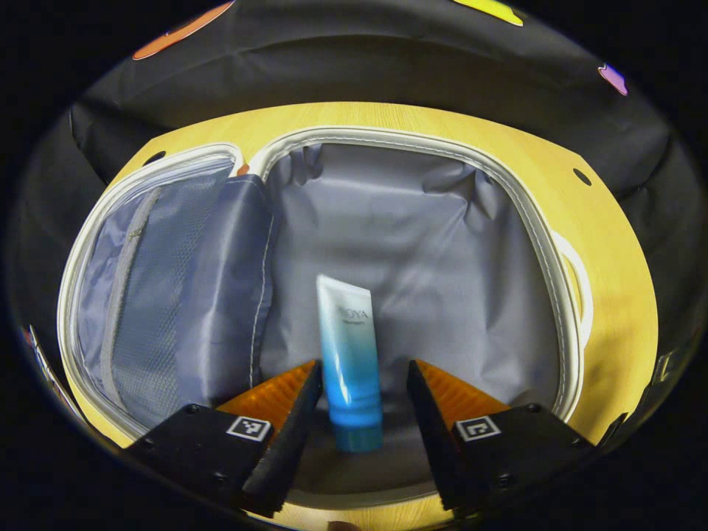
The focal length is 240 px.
(1) What distance is the spot at (x=239, y=408) from the camera at? Tell me briefly.
Solution: Estimated at 7.4cm.
(2) What distance is the spot at (x=383, y=270) from the camera at? Tell me briefly.
Solution: Estimated at 16.8cm.
(3) What distance is the spot at (x=417, y=208) from the camera at? Tell me briefly.
Solution: Estimated at 19.1cm.
(4) What distance is the spot at (x=445, y=290) from the camera at? Tell me briefly.
Solution: Estimated at 16.3cm.
(5) What distance is the spot at (x=439, y=310) from the camera at? Tell me briefly.
Solution: Estimated at 15.7cm.
(6) What distance is the spot at (x=368, y=382) from the camera at? Tell me briefly.
Solution: Estimated at 10.8cm.
